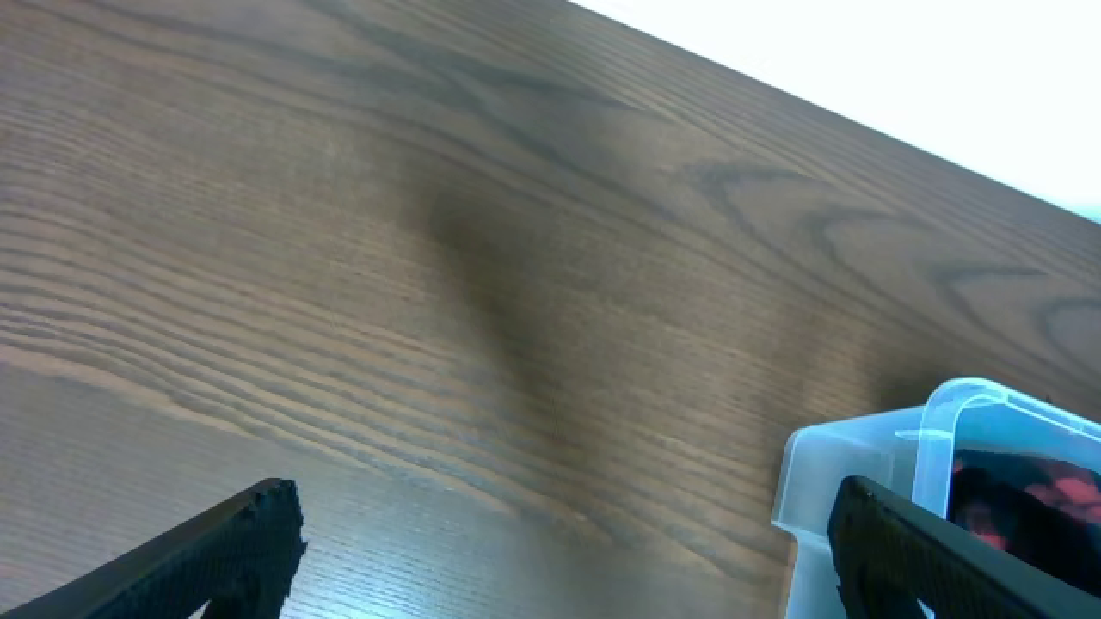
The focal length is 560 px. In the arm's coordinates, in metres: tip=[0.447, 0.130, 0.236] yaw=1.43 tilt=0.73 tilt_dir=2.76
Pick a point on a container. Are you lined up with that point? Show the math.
Container: at (965, 410)
Spot straight below the gripper: (463, 467)
Gap right in the picture ≈ 0.221 m
Gap up in the picture ≈ 0.029 m
Picture right, in the arm's axes = (cos(yaw), sin(yaw)) = (cos(1.43), sin(1.43)) = (0.140, 0.990)
Picture up, in the arm's axes = (-sin(yaw), cos(yaw)) = (-0.990, 0.140)
Move = gap right · picture right + gap up · picture up = 0.221 · (0.140, 0.990) + 0.029 · (-0.990, 0.140) = (0.002, 0.223) m
Target = tip + move = (0.447, 0.130) + (0.002, 0.223) = (0.449, 0.353) m
Distance to move = √(0.002² + 0.223²) = 0.223 m
Lined up (within 0.02 m)? 0.223 ≥ 0.02, so no
